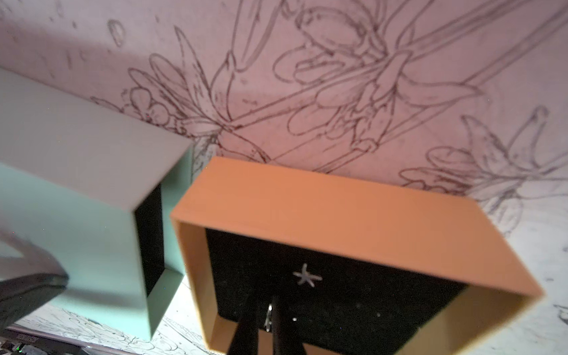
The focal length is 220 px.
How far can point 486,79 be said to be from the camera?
0.198ft

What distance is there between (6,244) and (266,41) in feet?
0.371

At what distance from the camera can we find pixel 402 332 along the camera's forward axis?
0.089 meters

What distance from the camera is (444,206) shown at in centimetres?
7.2

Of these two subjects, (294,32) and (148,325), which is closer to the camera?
(294,32)

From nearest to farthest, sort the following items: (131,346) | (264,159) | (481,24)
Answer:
(481,24) < (264,159) < (131,346)

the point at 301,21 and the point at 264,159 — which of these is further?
the point at 264,159

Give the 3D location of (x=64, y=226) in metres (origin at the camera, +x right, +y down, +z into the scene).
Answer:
(-0.065, 0.014, 0.061)

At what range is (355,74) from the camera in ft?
0.207

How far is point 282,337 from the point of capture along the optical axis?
7.1 cm

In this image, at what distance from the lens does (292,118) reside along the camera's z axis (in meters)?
0.072

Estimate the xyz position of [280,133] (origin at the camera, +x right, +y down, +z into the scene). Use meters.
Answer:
(-0.002, -0.014, 0.075)

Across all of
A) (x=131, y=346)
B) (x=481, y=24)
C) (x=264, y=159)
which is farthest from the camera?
(x=131, y=346)

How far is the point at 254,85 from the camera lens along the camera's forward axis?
6.8 centimetres

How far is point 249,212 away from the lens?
0.198ft

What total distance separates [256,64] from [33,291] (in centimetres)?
10.3

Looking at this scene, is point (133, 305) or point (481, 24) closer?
point (481, 24)

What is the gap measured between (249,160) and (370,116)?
0.042 metres

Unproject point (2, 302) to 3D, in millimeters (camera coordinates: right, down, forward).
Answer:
(-91, 38, 64)

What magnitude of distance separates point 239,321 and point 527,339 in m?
0.137

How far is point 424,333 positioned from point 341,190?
0.192ft

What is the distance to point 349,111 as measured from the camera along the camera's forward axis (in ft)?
0.224

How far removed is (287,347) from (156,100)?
86 millimetres
